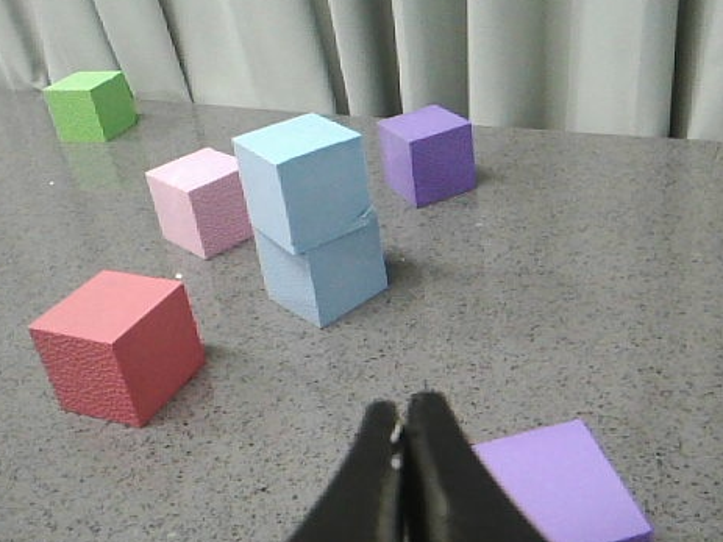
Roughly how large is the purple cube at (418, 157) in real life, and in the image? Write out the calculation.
Physical span ~ 7.9 cm
Endpoints: (384, 168), (472, 141)
Apparent span = sqrt((472 - 384)**2 + (168 - 141)**2) = 92 px
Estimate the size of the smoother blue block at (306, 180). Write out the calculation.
Physical span ~ 8.2 cm
Endpoints: (291, 119), (322, 242)
Apparent span = sqrt((322 - 291)**2 + (242 - 119)**2) = 127 px
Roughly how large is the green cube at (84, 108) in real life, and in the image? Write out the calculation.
Physical span ~ 8.4 cm
Endpoints: (54, 119), (129, 93)
Apparent span = sqrt((129 - 54)**2 + (119 - 93)**2) = 79 px
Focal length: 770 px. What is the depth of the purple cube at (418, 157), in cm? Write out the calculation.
Distance from the camera = focal length * physical span / apparent span = 770 * 7.9 / 92 = 66.1 cm
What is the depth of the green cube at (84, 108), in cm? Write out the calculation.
Distance from the camera = focal length * physical span / apparent span = 770 * 8.4 / 79 = 81.9 cm
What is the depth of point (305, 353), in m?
0.48
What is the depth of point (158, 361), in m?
0.44
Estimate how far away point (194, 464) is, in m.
0.41
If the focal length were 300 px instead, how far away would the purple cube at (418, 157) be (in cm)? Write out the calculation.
Distance from the camera = focal length * physical span / apparent span = 300 * 7.9 / 92 = 25.8 cm
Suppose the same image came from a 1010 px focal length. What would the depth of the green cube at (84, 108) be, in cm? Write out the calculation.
Distance from the camera = focal length * physical span / apparent span = 1010 * 8.4 / 79 = 107.4 cm
